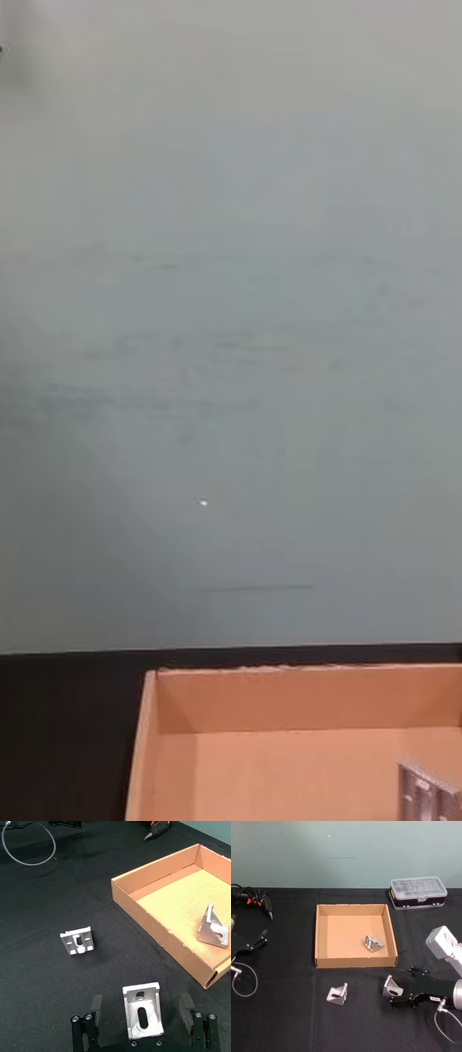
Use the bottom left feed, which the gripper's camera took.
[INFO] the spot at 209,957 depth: 241 millimetres
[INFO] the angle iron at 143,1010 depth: 200 millimetres
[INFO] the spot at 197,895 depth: 318 millimetres
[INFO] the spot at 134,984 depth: 226 millimetres
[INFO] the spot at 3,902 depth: 330 millimetres
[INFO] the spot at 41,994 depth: 225 millimetres
